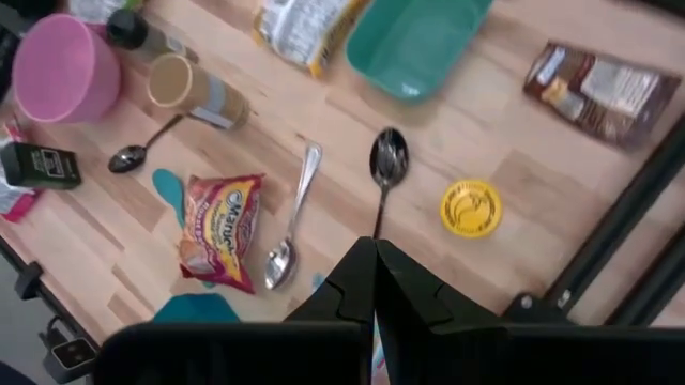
Which way is the red ramen packet near (218, 227), left or right of the gripper jaws? Tell me briefly.
Answer: left
Along the gripper's forward direction, how far do the fingertips have left to the brown packet near (599, 78), in millimetres? Tell me briefly.
Answer: 264 mm.
Test item: indicate whether the yellow-lidded jar near (470, 206) is located left or right of the gripper. Tell me briefly.
Answer: The yellow-lidded jar near (470, 206)? right.
In the approach direction, what's the distance between the fingertips and the red ramen packet near (218, 227), in millimetres? Answer in a sentence.
Answer: I'd say 273 mm.
How much left-right adjustment before the fingers are lined up with the brown packet near (599, 78), in millimetres? Tell me briefly.
Answer: Probably 243 mm to the right.
Along the approach vector, what's the offset from the TCP to the yellow-lidded jar near (470, 206), in millimetres? Tell me briefly.
Answer: Approximately 160 mm.
